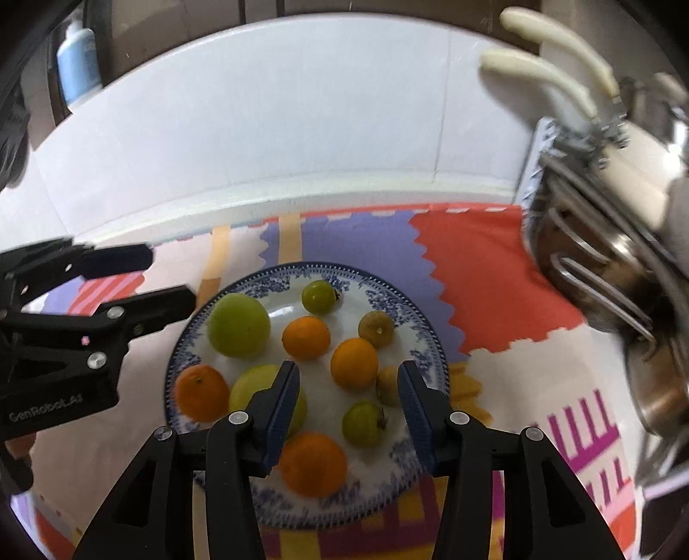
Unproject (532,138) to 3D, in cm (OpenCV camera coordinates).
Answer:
(24.0, -20.6, 23.9)

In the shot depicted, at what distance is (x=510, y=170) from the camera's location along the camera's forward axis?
0.923 ft

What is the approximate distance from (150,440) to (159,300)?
0.067 m

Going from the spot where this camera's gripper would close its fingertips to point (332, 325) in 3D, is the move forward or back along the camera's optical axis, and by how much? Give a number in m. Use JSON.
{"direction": "forward", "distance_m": 0.088}

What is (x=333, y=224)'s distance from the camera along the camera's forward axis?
11.55 inches

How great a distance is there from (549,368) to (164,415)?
0.336 meters

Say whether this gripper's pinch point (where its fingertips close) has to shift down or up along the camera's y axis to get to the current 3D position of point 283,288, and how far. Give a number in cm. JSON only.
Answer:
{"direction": "up", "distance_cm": 4.3}

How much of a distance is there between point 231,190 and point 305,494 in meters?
0.309

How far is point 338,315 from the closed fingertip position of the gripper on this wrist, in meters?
0.095

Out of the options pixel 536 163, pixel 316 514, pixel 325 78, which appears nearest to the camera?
pixel 316 514

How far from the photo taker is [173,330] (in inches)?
8.57

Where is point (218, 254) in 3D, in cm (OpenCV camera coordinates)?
(-15.1, -4.9, 27.9)

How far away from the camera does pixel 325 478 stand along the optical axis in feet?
0.384

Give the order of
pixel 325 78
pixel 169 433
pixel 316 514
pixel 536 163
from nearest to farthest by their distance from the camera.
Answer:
1. pixel 169 433
2. pixel 316 514
3. pixel 325 78
4. pixel 536 163

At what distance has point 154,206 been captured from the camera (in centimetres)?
27.0

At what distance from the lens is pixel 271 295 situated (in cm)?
23.3

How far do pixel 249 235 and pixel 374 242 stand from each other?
0.145 meters

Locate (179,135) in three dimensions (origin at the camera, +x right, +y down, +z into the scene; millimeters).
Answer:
(-188, -178, 210)

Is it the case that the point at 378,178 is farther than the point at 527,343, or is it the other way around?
the point at 378,178

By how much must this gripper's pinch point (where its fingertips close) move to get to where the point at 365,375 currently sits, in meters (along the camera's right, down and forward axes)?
(0.010, 0.016, 0.039)

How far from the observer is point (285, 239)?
0.952 feet

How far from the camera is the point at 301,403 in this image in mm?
147

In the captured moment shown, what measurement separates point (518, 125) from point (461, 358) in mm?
290

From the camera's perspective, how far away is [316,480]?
0.382 feet

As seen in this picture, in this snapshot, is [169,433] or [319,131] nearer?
[169,433]

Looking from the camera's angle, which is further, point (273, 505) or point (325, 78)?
point (325, 78)

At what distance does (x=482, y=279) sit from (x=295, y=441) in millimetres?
228
